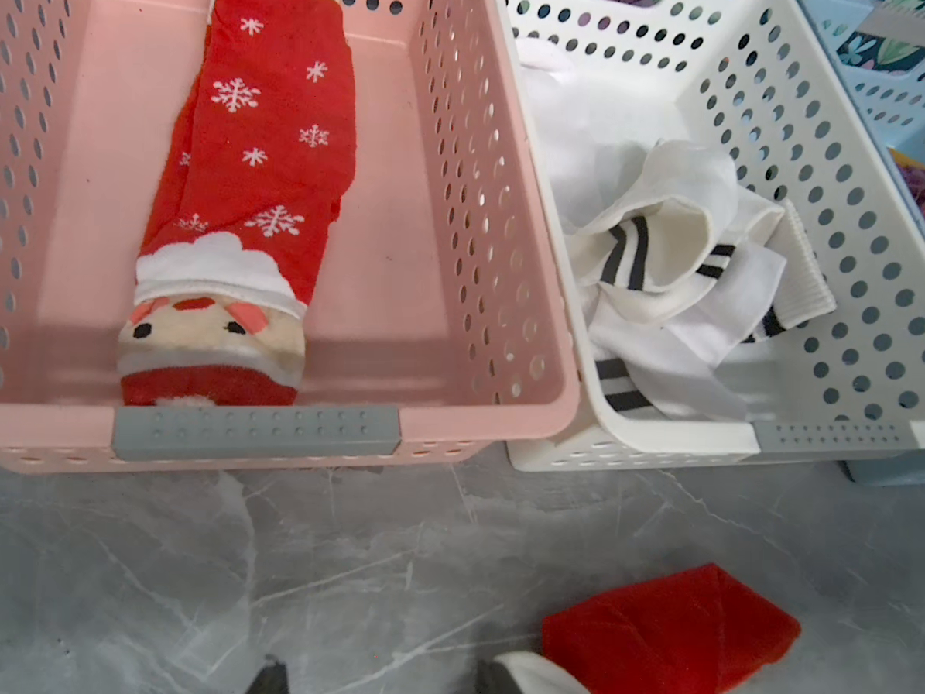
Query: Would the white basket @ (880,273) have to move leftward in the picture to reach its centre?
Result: yes
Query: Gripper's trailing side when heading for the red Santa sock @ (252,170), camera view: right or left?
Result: right
